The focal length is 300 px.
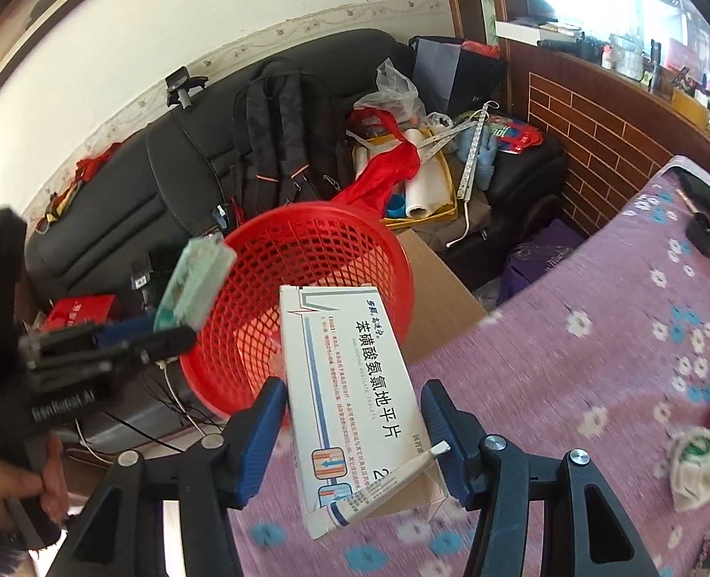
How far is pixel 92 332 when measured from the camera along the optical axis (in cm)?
14.4

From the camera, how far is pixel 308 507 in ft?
0.262

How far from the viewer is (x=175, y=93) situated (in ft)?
2.449

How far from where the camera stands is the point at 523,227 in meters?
0.799

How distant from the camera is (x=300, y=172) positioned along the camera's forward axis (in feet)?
2.304

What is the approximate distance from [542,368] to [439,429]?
5.69 inches

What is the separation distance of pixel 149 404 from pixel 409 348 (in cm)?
75.1

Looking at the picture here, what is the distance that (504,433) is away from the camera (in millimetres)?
167

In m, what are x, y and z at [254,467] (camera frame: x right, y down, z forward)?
(-0.028, 0.050, 0.071)

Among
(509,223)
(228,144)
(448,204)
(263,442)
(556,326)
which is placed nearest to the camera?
(263,442)

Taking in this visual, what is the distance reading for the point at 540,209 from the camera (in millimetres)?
793

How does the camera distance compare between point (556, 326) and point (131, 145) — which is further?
point (131, 145)

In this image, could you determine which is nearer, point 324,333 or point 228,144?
point 324,333

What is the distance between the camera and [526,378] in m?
0.184

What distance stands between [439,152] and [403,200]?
198 millimetres

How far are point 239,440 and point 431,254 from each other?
1.355ft

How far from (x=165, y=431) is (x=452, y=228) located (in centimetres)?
102.1

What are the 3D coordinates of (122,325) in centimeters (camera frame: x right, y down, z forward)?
(-16.1, 2.4, 16.3)

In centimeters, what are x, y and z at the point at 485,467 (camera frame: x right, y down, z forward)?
(3.6, 4.8, 6.6)

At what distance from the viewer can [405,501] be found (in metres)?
0.086

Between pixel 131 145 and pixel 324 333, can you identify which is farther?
pixel 131 145

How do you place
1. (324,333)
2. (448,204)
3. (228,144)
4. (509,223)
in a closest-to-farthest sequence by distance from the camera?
(324,333) → (448,204) → (509,223) → (228,144)

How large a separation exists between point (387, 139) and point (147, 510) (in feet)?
2.910
